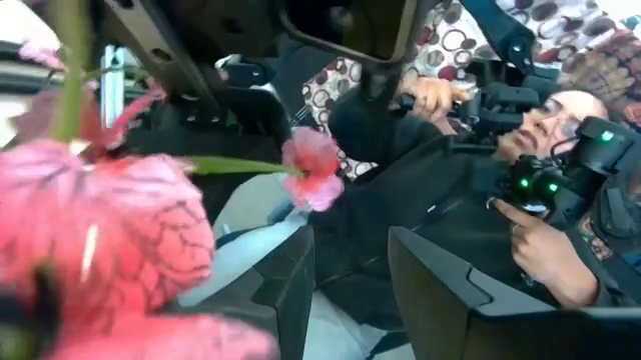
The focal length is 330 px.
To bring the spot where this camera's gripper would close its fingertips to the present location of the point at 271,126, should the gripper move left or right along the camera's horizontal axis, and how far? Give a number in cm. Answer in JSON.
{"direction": "left", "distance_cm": 3.3}

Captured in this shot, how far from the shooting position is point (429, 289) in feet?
0.244

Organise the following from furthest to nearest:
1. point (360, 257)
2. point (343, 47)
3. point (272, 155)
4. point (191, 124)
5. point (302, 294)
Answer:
point (360, 257) → point (272, 155) → point (191, 124) → point (343, 47) → point (302, 294)

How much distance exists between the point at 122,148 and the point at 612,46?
57.09 inches

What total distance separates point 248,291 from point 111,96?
468 millimetres

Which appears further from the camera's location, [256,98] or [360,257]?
[360,257]

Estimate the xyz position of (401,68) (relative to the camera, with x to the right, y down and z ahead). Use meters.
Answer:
(0.025, -0.036, 0.102)

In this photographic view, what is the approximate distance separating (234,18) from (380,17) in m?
0.041

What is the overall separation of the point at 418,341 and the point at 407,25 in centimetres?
8.3

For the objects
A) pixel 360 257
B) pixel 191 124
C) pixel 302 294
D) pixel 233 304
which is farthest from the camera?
pixel 360 257

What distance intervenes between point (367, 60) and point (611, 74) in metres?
1.348

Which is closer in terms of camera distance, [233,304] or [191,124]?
[233,304]

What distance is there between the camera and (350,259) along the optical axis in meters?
0.735

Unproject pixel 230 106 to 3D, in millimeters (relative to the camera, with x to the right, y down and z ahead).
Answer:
(-38, -31, 133)

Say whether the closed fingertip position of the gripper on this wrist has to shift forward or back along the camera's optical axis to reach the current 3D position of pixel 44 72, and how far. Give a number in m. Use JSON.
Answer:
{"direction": "forward", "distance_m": 0.315}

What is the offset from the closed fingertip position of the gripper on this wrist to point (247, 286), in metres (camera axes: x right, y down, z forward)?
(-0.025, 0.002, -0.044)

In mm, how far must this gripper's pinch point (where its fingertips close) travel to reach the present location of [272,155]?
56

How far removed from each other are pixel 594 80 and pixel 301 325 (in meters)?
1.384

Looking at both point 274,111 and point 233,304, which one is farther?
point 274,111

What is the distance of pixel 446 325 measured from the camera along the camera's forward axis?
0.067 metres

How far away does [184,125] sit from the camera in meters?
0.122

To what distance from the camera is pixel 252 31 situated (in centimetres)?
9.6

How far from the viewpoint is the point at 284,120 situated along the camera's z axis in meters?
0.148

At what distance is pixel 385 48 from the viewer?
9.6cm

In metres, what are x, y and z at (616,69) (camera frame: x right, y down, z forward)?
(0.944, -0.367, 1.034)

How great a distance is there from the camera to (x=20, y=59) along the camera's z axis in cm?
41.1

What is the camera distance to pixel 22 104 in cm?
40.0
